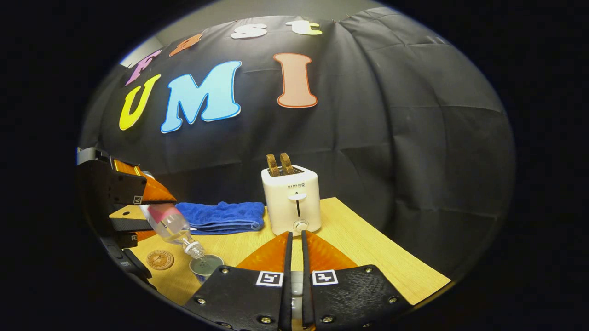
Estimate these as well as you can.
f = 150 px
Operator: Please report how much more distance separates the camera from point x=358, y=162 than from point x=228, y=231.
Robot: 195 millimetres.
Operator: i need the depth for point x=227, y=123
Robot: Somewhere near 463 millimetres.
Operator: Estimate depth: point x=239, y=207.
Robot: 469 millimetres from the camera.
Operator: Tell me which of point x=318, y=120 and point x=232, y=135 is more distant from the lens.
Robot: It would be point x=318, y=120.
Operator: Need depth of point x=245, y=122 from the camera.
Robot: I'd estimate 482 millimetres.
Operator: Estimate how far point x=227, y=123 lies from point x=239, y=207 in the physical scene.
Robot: They're about 339 millimetres apart.
